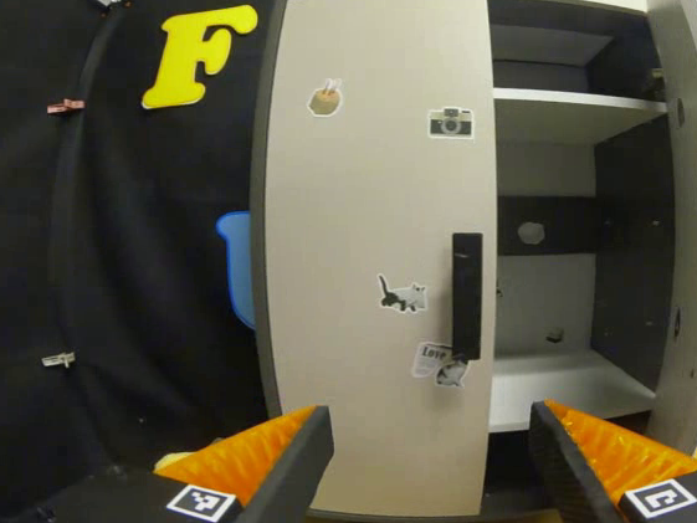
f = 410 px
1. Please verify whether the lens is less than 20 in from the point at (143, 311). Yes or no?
no
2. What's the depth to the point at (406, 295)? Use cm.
41.7
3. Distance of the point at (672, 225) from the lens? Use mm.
373
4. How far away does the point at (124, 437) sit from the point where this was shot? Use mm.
921
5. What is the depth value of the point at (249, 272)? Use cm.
86.5
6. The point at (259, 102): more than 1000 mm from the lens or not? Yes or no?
no
